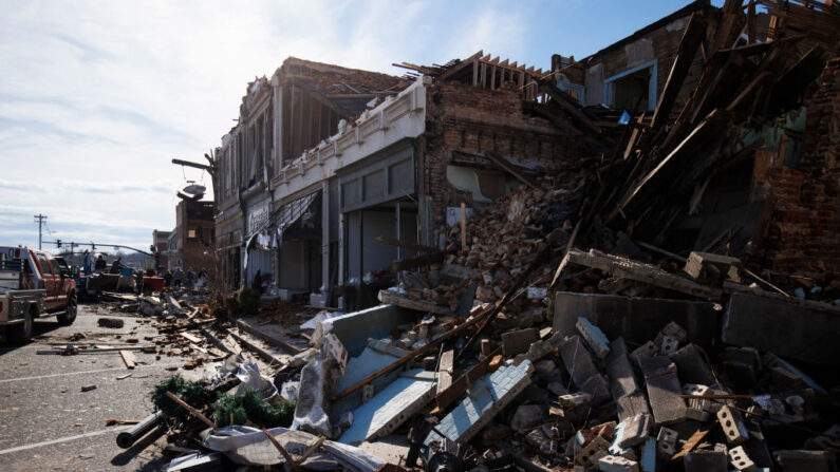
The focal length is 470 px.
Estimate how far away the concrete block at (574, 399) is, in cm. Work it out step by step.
Edges: (557, 402), (592, 397)
Actual size ≈ 31.2 cm
Apparent size = sqrt((592 - 557)^2 + (402 - 397)^2) = 35 px
Distance from the camera = focal length * actual size / apparent size = 470 * 31.2 / 35 = 419.0 cm
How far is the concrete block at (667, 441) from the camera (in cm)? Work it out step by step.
Edges: (667, 427), (667, 460)
Actual size ≈ 24.3 cm
Apparent size = 460 - 427 = 33 px
Distance from the camera = focal length * actual size / apparent size = 470 * 24.3 / 33 = 346.1 cm
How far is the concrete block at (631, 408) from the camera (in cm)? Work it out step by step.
Edges: (617, 409), (648, 403)
Actual size ≈ 26.4 cm
Apparent size = sqrt((648 - 617)^2 + (409 - 403)^2) = 32 px
Distance from the camera = focal length * actual size / apparent size = 470 * 26.4 / 32 = 387.8 cm
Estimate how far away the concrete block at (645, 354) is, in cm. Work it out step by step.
Edges: (631, 360), (656, 346)
Actual size ≈ 27.5 cm
Apparent size = sqrt((656 - 631)^2 + (360 - 346)^2) = 29 px
Distance from the camera = focal length * actual size / apparent size = 470 * 27.5 / 29 = 445.7 cm
